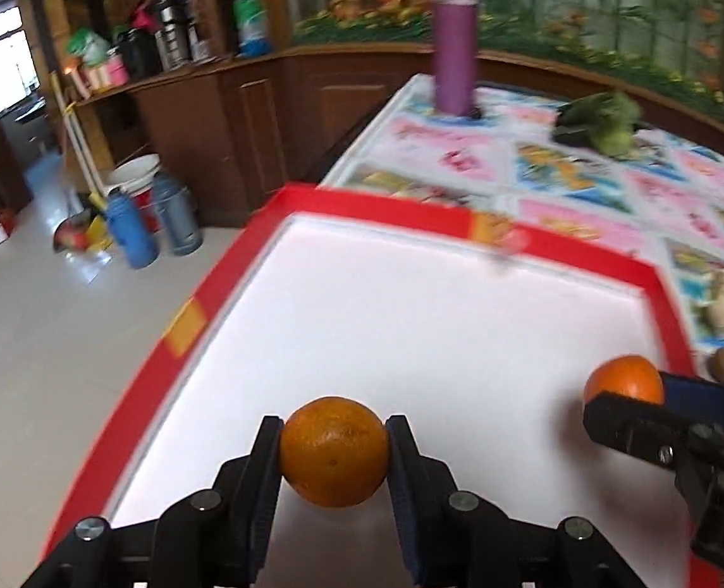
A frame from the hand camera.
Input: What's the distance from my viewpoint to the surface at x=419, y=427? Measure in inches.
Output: About 6.2 in
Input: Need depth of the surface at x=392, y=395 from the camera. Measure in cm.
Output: About 17.0 cm
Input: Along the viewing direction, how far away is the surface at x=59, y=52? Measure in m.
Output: About 1.128 m
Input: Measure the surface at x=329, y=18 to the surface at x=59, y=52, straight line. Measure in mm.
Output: About 1281 mm
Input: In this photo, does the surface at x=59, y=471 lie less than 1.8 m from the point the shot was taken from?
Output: Yes
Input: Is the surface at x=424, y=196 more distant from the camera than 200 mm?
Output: Yes
